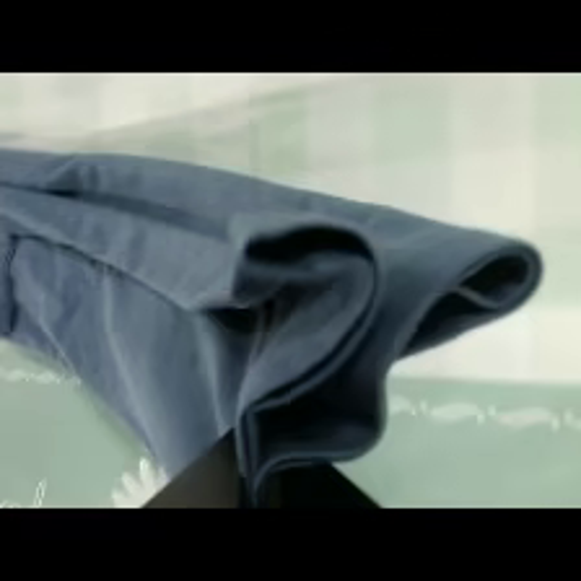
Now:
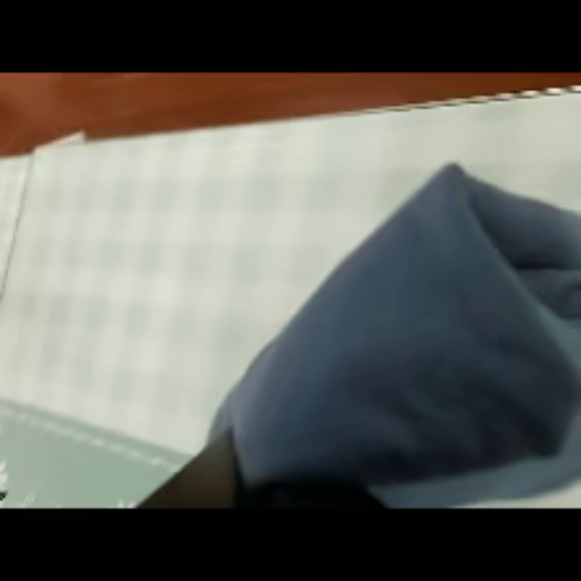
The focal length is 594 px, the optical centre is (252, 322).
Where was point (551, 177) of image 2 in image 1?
out of view
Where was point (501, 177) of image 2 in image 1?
out of view
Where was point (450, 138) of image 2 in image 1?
out of view
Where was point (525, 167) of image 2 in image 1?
out of view
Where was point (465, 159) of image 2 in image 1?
out of view
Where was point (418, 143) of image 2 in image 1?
out of view
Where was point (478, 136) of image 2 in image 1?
out of view
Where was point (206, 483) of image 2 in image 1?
on the gripper
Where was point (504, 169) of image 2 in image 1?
out of view
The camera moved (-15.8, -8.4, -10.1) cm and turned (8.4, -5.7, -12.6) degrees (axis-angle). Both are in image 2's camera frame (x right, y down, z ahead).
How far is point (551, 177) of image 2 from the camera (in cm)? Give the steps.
Same point in image 1: out of view, so can't triangulate
Depth by eye ≈ 48.6 cm
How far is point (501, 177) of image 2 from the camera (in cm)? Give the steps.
Same point in image 1: out of view, so can't triangulate
Depth by eye ≈ 50.8 cm
